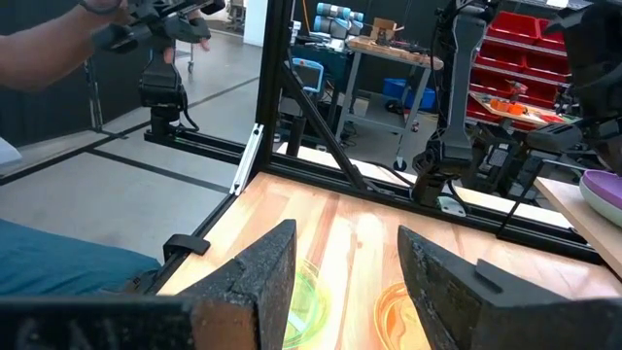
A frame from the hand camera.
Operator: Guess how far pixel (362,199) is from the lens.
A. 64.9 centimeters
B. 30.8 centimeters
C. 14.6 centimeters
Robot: A
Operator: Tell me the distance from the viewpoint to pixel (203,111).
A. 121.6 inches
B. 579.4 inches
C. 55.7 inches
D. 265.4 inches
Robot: A
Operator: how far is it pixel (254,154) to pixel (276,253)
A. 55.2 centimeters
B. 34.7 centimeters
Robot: A
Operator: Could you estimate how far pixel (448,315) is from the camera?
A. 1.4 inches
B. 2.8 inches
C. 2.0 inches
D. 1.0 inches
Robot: B
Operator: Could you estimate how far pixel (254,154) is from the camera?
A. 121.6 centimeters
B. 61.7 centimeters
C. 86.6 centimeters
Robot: B
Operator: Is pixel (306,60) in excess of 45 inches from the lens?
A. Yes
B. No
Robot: A
